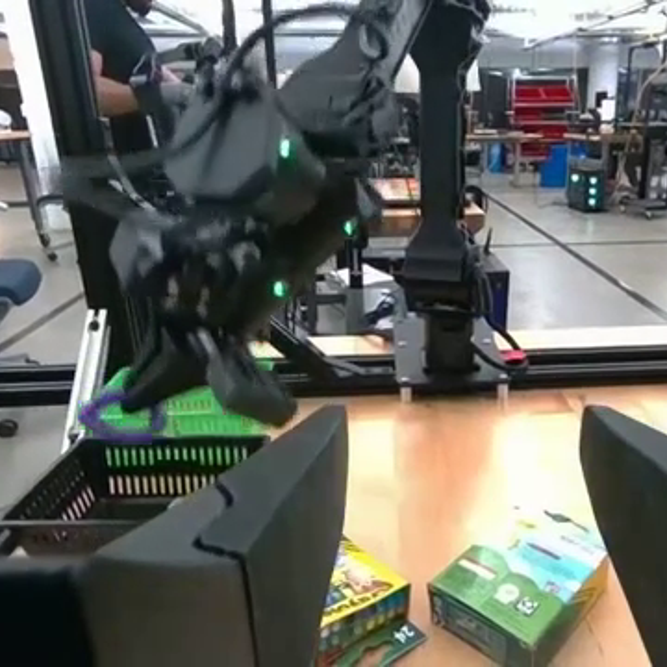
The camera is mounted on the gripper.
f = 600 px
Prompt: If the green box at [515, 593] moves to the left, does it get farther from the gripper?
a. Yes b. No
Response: b

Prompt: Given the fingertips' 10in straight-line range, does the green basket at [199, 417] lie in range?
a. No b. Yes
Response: a

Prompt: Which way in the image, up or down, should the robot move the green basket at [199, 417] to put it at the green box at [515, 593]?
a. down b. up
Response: a

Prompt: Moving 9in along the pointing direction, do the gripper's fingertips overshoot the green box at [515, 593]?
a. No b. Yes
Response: b

